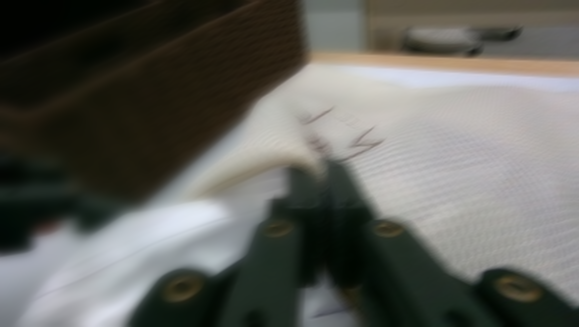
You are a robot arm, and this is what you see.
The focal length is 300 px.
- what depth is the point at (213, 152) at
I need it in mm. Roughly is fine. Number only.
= 344
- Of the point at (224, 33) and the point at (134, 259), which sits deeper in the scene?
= point at (224, 33)
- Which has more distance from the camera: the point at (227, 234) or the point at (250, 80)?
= point at (250, 80)
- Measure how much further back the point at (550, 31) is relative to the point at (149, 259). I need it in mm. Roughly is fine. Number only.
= 1454
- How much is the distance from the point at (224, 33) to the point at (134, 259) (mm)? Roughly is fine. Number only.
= 284
